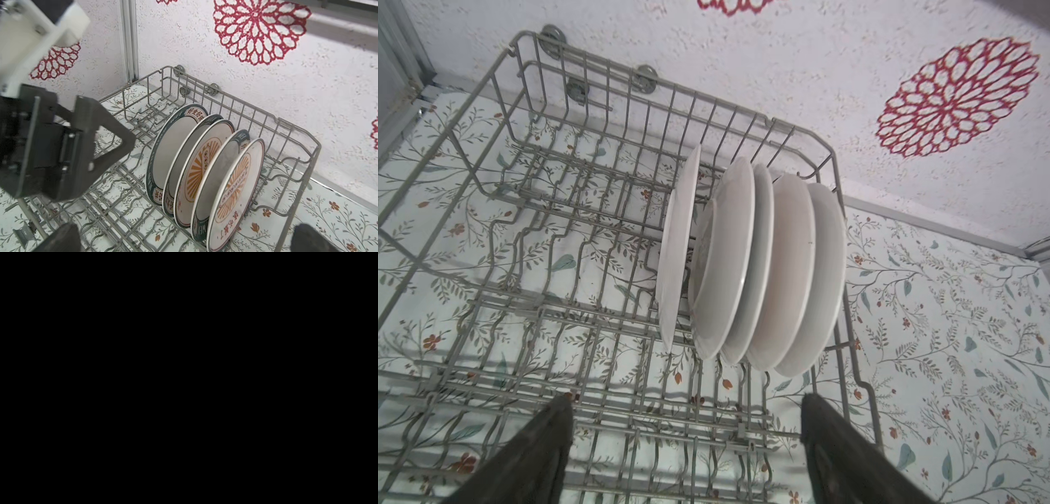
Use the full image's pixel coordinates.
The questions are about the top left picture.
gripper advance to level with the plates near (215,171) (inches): 6.9
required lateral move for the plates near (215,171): right
